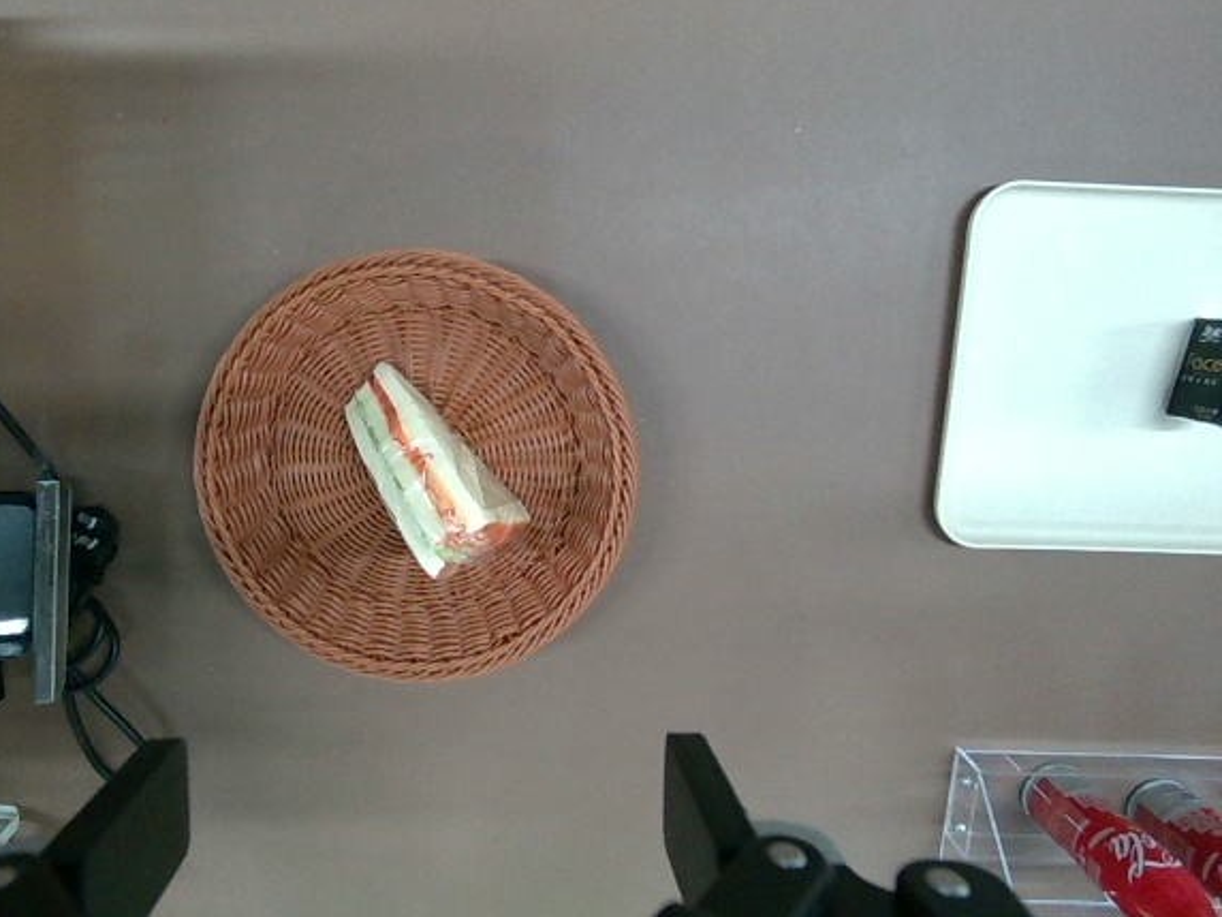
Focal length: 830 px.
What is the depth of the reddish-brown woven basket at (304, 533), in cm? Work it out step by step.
Actual span ≈ 29.3 cm
Edge pixels: (195, 465), (635, 465)
Apparent span = 635 − 195 = 440 px
Depth = focal length × actual span / apparent span = 830 × 29.3 / 440 = 55.3 cm
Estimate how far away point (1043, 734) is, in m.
0.644
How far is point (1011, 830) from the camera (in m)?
0.655
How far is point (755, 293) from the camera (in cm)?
59.0
